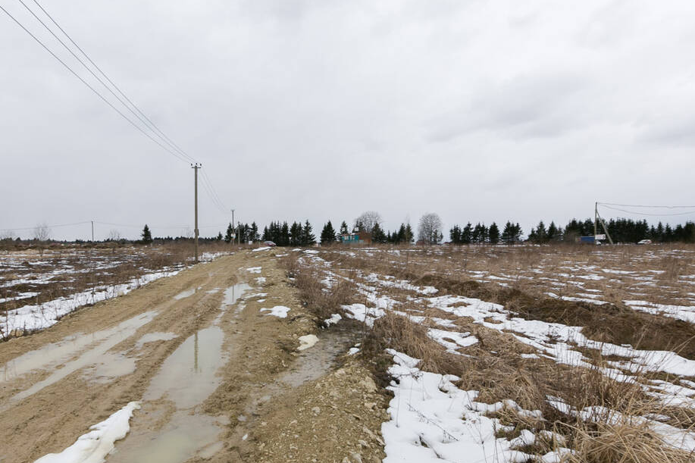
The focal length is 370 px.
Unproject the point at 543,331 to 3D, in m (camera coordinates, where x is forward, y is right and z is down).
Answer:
(9.45, 4.32, 2.38)

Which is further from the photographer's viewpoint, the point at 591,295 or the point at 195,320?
the point at 591,295

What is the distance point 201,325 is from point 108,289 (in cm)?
818

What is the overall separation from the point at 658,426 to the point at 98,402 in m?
6.68

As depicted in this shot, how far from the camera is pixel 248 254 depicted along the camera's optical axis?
4800 centimetres

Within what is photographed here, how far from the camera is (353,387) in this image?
18.3 feet

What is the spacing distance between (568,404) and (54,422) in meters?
6.23

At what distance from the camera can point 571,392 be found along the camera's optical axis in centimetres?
487

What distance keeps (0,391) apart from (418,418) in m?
6.19

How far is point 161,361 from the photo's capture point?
258 inches

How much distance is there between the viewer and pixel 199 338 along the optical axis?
820 cm

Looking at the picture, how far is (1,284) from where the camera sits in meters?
15.3

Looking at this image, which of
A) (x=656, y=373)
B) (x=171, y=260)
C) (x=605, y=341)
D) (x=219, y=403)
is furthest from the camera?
(x=171, y=260)

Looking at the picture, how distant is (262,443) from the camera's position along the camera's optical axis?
4105mm

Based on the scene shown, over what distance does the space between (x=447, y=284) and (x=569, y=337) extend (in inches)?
286

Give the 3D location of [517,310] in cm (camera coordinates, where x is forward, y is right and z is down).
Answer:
(1184, 472, 239)

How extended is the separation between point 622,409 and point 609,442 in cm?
113

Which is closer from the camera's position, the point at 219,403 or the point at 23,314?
the point at 219,403

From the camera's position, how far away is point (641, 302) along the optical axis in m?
11.7

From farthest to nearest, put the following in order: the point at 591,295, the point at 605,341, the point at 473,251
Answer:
the point at 473,251 > the point at 591,295 > the point at 605,341

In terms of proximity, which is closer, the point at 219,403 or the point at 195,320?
the point at 219,403

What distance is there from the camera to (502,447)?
4.06 meters

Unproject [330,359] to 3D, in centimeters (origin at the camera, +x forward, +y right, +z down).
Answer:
(730, -45, 257)
